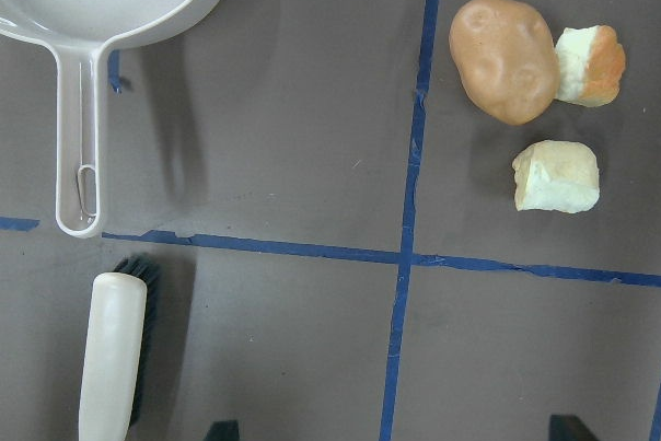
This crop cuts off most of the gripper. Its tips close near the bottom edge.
Expressed in the hand's own frame, the displacement to the dustpan handle at pixel <81, 95> is 19 cm to the left, 14 cm up and 19 cm forward.
